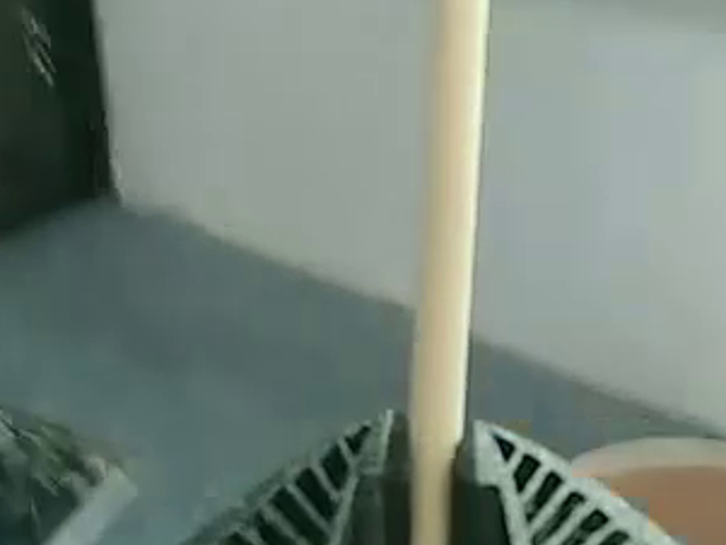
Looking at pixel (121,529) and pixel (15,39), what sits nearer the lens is pixel (121,529).
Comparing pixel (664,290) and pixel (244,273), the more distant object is pixel (244,273).
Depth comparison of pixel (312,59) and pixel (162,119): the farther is pixel (162,119).
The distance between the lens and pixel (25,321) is 65.5 centimetres.
